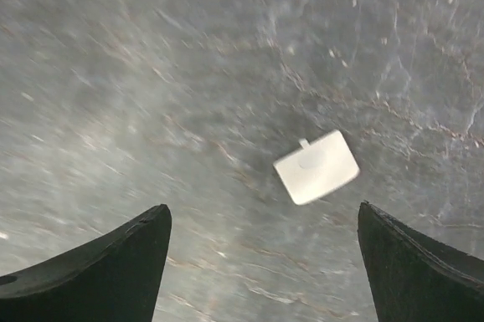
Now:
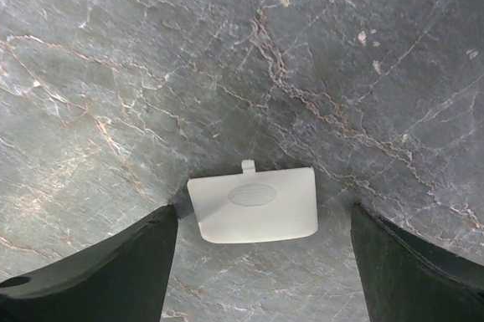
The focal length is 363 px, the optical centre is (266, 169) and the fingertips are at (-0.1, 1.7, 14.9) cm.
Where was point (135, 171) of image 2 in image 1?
[244, 172]
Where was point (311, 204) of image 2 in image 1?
[348, 155]
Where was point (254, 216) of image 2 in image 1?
[317, 173]
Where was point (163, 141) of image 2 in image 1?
[255, 145]
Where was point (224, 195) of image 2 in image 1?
[296, 165]
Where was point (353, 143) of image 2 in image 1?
[353, 108]
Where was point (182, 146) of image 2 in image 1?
[266, 145]
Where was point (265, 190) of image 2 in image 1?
[317, 154]
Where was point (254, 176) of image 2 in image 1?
[309, 148]
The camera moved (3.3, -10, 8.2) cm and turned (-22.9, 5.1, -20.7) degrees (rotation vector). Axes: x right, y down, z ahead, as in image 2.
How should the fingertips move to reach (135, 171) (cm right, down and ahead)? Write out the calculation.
In image 1: (244, 172)
Lens distortion: small
With the camera's turn undone = (244, 172) rotated by (22.9, -5.1, 20.7) degrees = (237, 6)
Disparity in y = 6 − 171 = -165 px
Pixels from centre = 6 − 169 = -163 px
Depth = (focal length × move down − pixels from centre × move ahead) / disparity = (363 × (-10) − (-163) × 8.2) / (-165) = (-3630 − (-1336.6)) / (-165) = -2293.4 / (-165) = 13.9 cm
Right of the camera = (x − centre x) × depth / focal length = (135 − 266) × 13.9 / 363 = -5.0 cm
Down from the camera = (y − centre y) × depth / focal length = (171 − 169) × 13.9 / 363 = 0.1 cm
Offset = (right, down, depth) − fingertips = (-5.0, 0.1, 13.9) − (-0.1, 1.7, 14.9) = (-4.9, -1.6, -1.0) cm
If I closed now, would that point be between the fingertips? no
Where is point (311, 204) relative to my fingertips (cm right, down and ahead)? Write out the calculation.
In image 1: (348, 155)
Lens distortion: small
With the camera's turn undone = (348, 155) rotated by (22.9, -5.1, 20.7) degrees = (347, 32)
Disparity in y = 32 − 204 = -172 px
Pixels from centre = 32 − 169 = -137 px
Depth = (focal length × move down − pixels from centre × move ahead) / disparity = (363 × (-10) − (-137) × 8.2) / (-172) = (-3630 − (-1123.4)) / (-172) = -2506.6 / (-172) = 14.6 cm
Right of the camera = (x − centre x) × depth / focal length = (311 − 266) × 14.6 / 363 = 1.8 cm
Down from the camera = (y − centre y) × depth / focal length = (204 − 169) × 14.6 / 363 = 1.4 cm
Offset = (right, down, depth) − fingertips = (1.8, 1.4, 14.6) − (-0.1, 1.7, 14.9) = (1.9, -0.3, -0.3) cm
If I closed now, would that point be between the fingertips? yes
